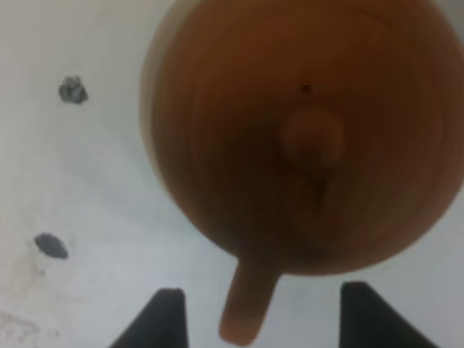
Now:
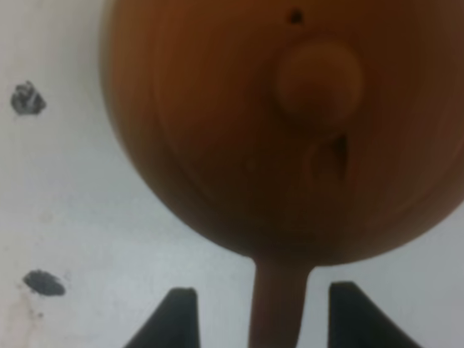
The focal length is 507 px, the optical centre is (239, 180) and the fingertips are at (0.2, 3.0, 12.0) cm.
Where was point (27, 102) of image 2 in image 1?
[73, 92]
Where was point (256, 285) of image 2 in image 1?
[236, 277]
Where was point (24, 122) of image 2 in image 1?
[67, 108]
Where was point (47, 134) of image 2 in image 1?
[84, 122]
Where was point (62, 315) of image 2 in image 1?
[60, 275]
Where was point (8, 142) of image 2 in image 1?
[49, 122]
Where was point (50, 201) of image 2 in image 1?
[72, 177]
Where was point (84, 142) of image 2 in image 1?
[114, 135]
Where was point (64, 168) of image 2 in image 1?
[92, 152]
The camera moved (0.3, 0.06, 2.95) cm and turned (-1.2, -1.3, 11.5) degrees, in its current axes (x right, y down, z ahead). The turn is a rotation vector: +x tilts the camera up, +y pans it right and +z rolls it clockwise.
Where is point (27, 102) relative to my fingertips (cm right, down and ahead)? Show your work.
Match in image 1: (73, 92)
Lens distortion: small
Corrected for the turn = (73, 92) rotated by (1.2, 1.3, -11.5) degrees = (70, 115)
Parallax in x = 70 - 27 = 43 px
Pixels from centre = 70 - 239 = -169 px
Depth = (focal length * move right - pixels from centre * move ahead) / parallax = (507 * 0.3 - (-169) * 2.95) / 43 = (152.1 - (-498.55)) / 43 = 650.65 / 43 = 15.1 cm
Right of the camera = (x - centre x) * depth / focal length = (27 - 239) * 15.1 / 507 = -6.3 cm
Down from the camera = (y - centre y) * depth / focal length = (102 - 180) * 15.1 / 507 = -2.3 cm
From the fingertips = (right, down, depth) - fingertips = (-6.3, -2.3, 15.1) - (0.2, 3.0, 12.0) = (-6.5, -5.3, 3.1) cm
Between the fingers? no
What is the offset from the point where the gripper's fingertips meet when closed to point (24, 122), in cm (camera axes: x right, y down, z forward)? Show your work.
Match in image 1: (67, 108)
Lens distortion: small
Corrected for the turn = (67, 108) rotated by (1.2, 1.3, -11.5) degrees = (67, 132)
Parallax in x = 67 - 24 = 43 px
Pixels from centre = 67 - 239 = -172 px
Depth = (focal length * move right - pixels from centre * move ahead) / parallax = (507 * 0.3 - (-172) * 2.95) / 43 = (152.1 - (-507.4)) / 43 = 659.5 / 43 = 15.3 cm
Right of the camera = (x - centre x) * depth / focal length = (24 - 239) * 15.3 / 507 = -6.5 cm
Down from the camera = (y - centre y) * depth / focal length = (122 - 180) * 15.3 / 507 = -1.8 cm
From the fingertips = (right, down, depth) - fingertips = (-6.5, -1.8, 15.3) - (0.2, 3.0, 12.0) = (-6.7, -4.8, 3.3) cm
Between the fingers? no
